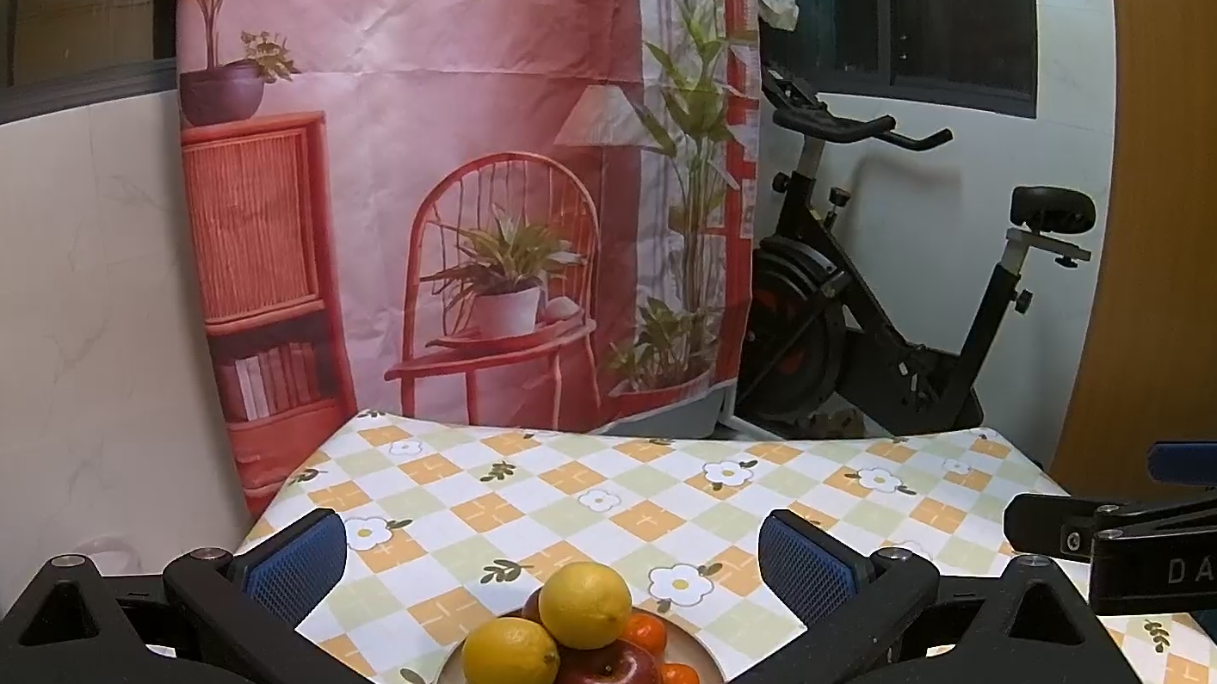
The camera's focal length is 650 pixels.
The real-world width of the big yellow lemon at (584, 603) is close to 56 millimeters.
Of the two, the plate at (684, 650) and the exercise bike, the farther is the exercise bike.
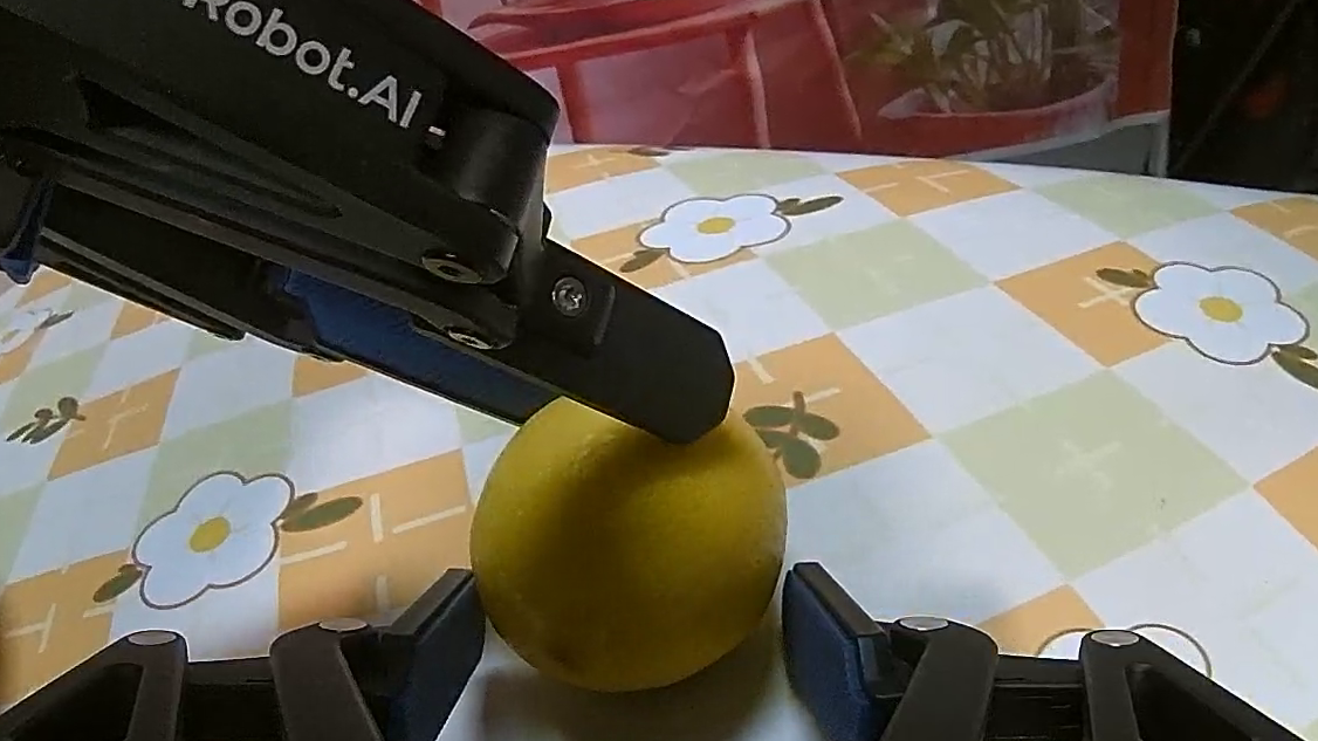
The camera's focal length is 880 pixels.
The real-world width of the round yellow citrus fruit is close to 47 millimeters.
